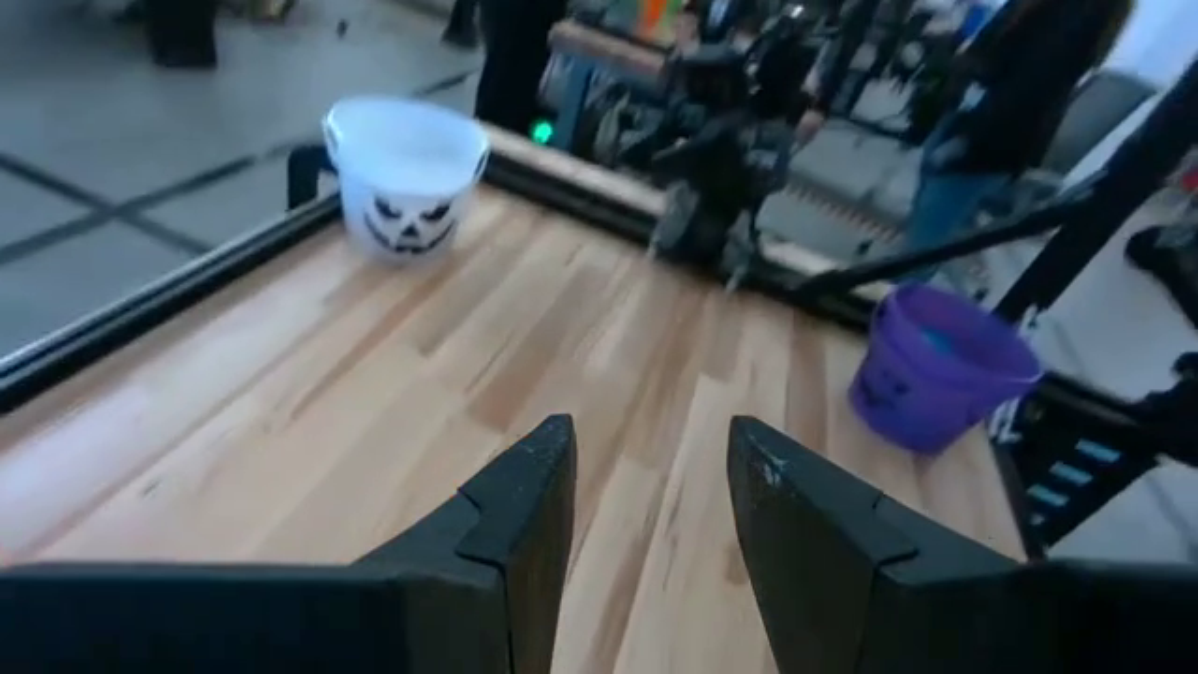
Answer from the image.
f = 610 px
**Question:** need width of the white pumpkin-faced bucket near [414, 180]
In centimeters, please. Just the number.
**Answer:** 13

**Question:** how far is it the purple bucket near [949, 364] to the white pumpkin-faced bucket near [414, 180]
In centimeters, please. Just the number.
**Answer:** 50

